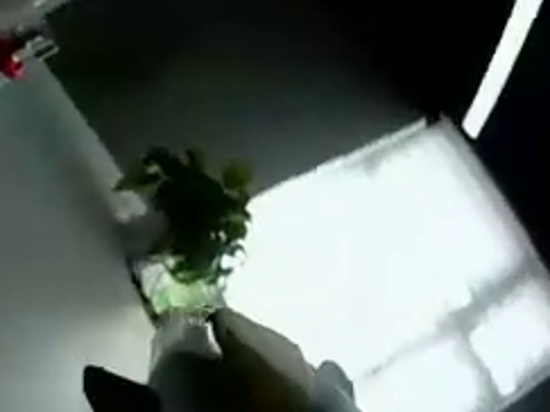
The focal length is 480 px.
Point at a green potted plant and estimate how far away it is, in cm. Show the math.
Position in the image: (195, 227)
Edge pixels: (167, 273), (196, 150)
Apparent size = √((196 − 167)² + (273 − 150)²) = 126 px
Actual size ≈ 33.6 cm
Distance = focal length × actual size / apparent size = 480 × 33.6 / 126 = 128.0 cm
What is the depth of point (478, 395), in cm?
237.5
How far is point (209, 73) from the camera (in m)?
2.910
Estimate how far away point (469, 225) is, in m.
2.616
